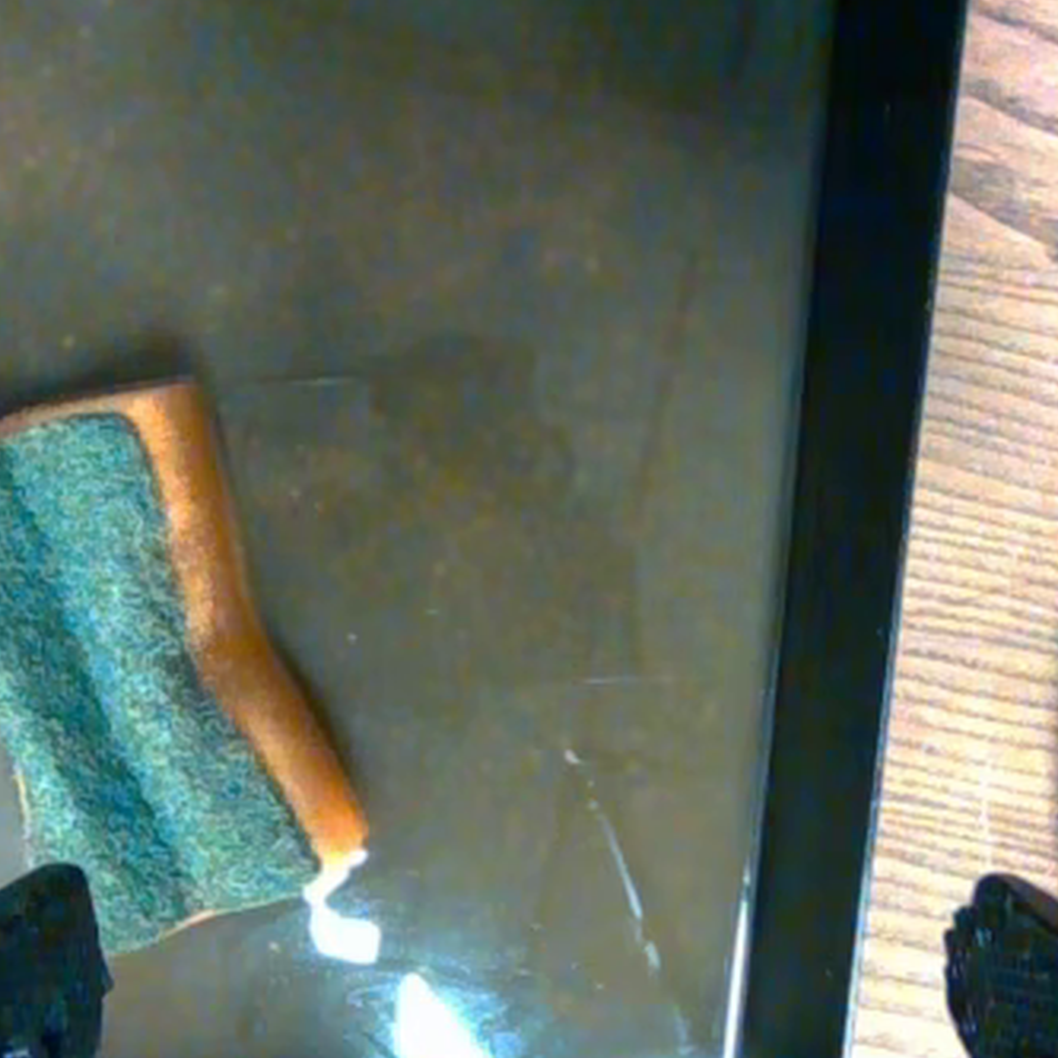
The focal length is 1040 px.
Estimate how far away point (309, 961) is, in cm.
20.8
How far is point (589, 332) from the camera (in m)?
0.192
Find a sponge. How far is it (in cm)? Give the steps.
Pixel: (52, 529)
Opposite edges: (10, 421), (197, 917)
Apparent size = √((197 − 10)² + (917 − 421)²) = 530 px
Physical size ≈ 8.9 cm
Distance = focal length × physical size ÷ apparent size = 1040 × 8.9 ÷ 530 = 17.5 cm
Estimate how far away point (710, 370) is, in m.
0.195
